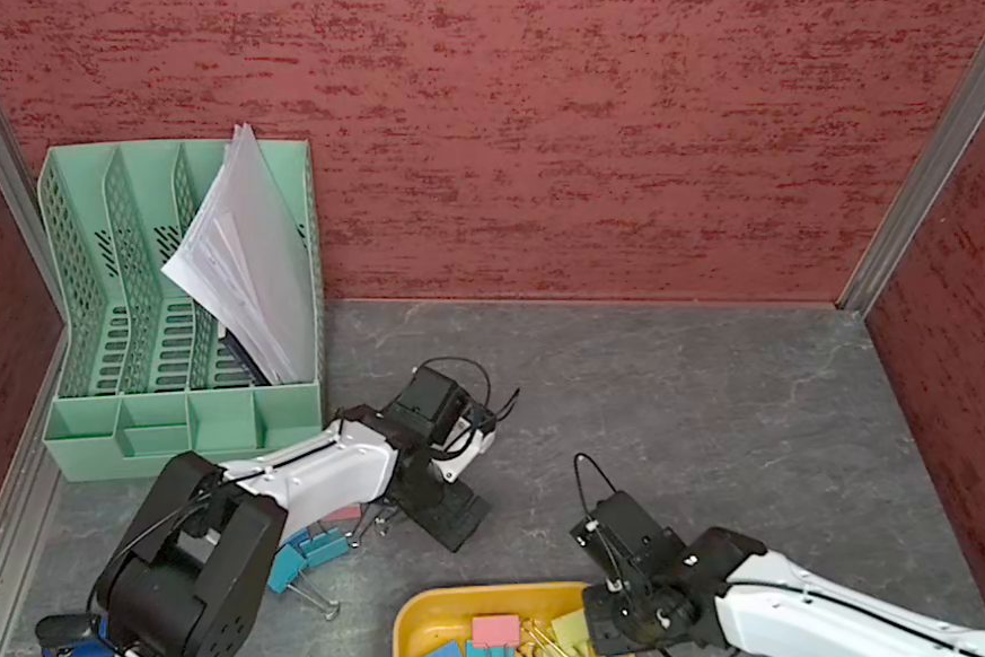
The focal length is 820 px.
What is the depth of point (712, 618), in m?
0.60
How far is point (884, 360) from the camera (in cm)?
117.3
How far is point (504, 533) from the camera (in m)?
0.99
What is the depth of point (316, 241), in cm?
116.2
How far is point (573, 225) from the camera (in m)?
1.16
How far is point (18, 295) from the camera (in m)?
1.13
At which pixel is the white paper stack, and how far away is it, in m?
(245, 254), 0.957 m
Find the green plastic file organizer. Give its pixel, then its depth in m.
(147, 364), 1.134 m
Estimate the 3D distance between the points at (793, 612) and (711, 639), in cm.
8.0
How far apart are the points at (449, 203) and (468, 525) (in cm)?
46.8
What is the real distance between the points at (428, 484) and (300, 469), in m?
0.25
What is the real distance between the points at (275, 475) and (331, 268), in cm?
67.0
